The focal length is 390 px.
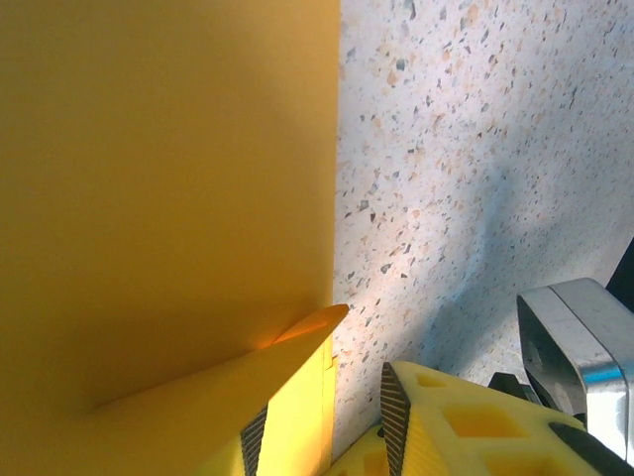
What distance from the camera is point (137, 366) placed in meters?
0.065

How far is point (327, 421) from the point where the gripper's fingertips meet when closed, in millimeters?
43

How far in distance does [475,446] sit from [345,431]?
95 millimetres

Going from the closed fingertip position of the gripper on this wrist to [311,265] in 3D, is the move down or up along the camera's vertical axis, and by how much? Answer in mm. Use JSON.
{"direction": "up", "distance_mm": 28}

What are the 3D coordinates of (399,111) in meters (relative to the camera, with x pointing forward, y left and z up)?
(0.088, -0.019, 0.029)

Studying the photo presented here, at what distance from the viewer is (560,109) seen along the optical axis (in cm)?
14.9

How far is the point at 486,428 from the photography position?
0.226 ft

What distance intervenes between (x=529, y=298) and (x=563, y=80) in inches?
3.22

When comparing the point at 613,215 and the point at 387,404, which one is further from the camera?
the point at 613,215

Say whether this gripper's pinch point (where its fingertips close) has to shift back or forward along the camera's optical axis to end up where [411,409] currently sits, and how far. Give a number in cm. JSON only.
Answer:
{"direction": "back", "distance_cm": 2.7}

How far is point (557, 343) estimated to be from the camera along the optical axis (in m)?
0.103

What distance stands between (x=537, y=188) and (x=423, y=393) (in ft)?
0.439

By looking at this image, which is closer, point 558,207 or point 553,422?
point 553,422

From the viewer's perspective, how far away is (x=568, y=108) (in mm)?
154

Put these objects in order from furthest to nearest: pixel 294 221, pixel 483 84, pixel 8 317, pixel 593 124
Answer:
pixel 593 124, pixel 483 84, pixel 294 221, pixel 8 317

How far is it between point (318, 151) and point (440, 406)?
0.052 meters

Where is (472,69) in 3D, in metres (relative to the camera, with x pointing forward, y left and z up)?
(0.099, -0.040, 0.043)

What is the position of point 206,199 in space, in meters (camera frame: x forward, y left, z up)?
(0.063, 0.018, 0.006)

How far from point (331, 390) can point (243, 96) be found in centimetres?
9.3

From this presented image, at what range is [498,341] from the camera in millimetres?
236

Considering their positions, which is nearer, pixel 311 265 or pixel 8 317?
pixel 8 317

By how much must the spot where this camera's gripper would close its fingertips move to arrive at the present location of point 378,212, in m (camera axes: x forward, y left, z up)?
(0.006, -0.015, 0.041)

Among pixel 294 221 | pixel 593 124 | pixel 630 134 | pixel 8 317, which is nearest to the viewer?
pixel 8 317

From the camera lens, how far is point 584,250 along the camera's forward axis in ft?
0.961

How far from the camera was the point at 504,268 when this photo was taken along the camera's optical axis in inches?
7.27

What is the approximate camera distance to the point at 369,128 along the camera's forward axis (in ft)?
0.275
